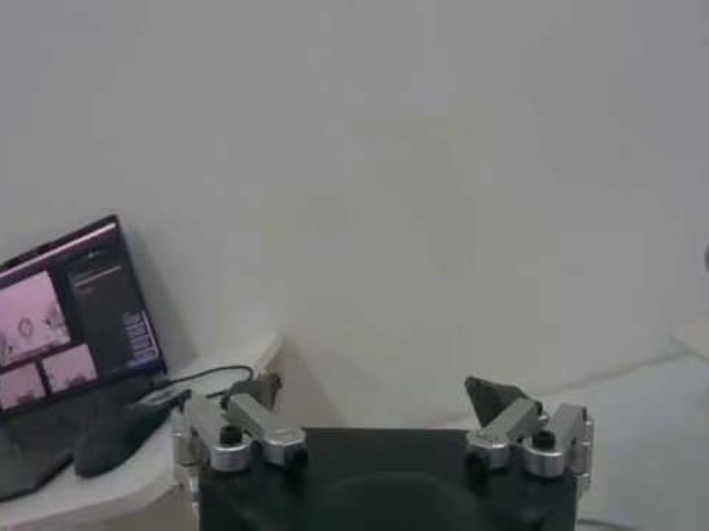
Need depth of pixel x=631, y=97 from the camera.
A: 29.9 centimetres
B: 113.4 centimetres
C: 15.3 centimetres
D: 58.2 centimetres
D: 58.2 centimetres
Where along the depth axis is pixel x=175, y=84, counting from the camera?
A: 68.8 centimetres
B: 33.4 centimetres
A: 68.8 centimetres
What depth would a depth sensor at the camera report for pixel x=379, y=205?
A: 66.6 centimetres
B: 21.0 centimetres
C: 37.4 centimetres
A: 66.6 centimetres
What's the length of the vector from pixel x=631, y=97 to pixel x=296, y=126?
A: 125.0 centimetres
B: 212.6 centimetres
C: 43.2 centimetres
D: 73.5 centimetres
C: 43.2 centimetres
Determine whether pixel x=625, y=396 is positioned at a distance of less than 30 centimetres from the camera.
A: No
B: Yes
A: No
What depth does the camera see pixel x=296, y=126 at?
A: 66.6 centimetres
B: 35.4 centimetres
A: 66.6 centimetres
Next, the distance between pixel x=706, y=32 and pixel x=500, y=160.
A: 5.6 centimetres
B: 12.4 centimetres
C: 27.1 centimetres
C: 27.1 centimetres
